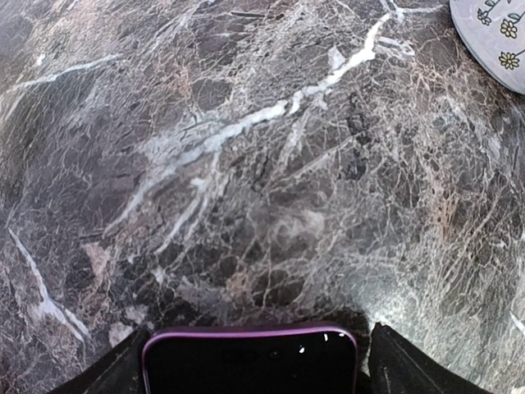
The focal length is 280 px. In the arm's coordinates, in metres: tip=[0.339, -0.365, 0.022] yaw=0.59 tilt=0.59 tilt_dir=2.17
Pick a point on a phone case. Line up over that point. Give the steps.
Phone case: pixel (214, 332)
Going straight down, the gripper lands at: (262, 347)
Error right in the image ≈ -0.014 m
Error up in the image ≈ 0.011 m
Image right, in the arm's axes = (cos(yaw), sin(yaw)) = (cos(0.59), sin(0.59)) = (0.831, 0.556)
Image up, in the arm's axes = (-sin(yaw), cos(yaw)) = (-0.556, 0.831)
Move = error right × image right + error up × image up = -0.014 × (0.831, 0.556) + 0.011 × (-0.556, 0.831) = (-0.018, 0.001) m
New position = tip + move = (0.339, -0.365) + (-0.018, 0.001) = (0.321, -0.364) m
Length of the move = √((-0.018)² + 0.001²) = 0.018 m
Lined up before moving (within 0.02 m)? 0.018 < 0.02, so yes
